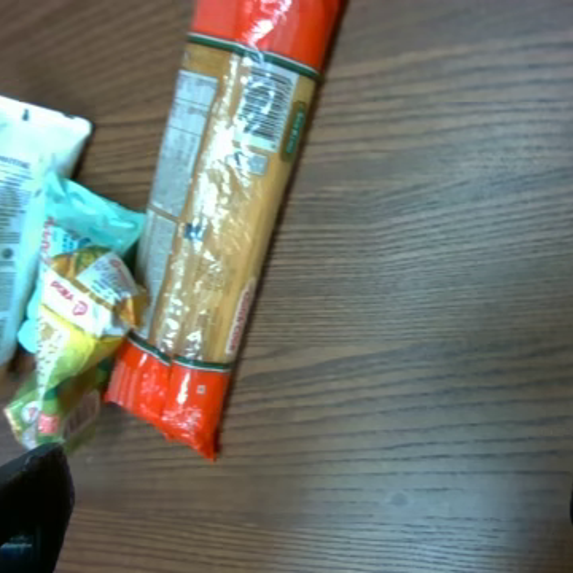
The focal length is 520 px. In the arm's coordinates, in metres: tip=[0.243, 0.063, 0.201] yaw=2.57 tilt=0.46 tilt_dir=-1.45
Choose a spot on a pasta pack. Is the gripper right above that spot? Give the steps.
Pasta pack: pixel (220, 223)
Where the gripper would land: (432, 317)
Offset right in the picture ≈ -0.117 m
Offset up in the picture ≈ 0.052 m
Picture right, in the arm's axes = (cos(yaw), sin(yaw)) = (cos(2.57), sin(2.57)) = (-0.841, 0.541)
Picture up, in the arm's axes = (-sin(yaw), cos(yaw)) = (-0.541, -0.841)
Move = offset right × picture right + offset up × picture up = -0.117 × (-0.841, 0.541) + 0.052 × (-0.541, -0.841) = (0.070, -0.107) m
Target = tip + move = (0.243, 0.063) + (0.070, -0.107) = (0.313, -0.044) m
Length of the move = √(0.070² + (-0.107)²) = 0.128 m
Lined up (within 0.02 m)? 0.128 ≥ 0.02, so no
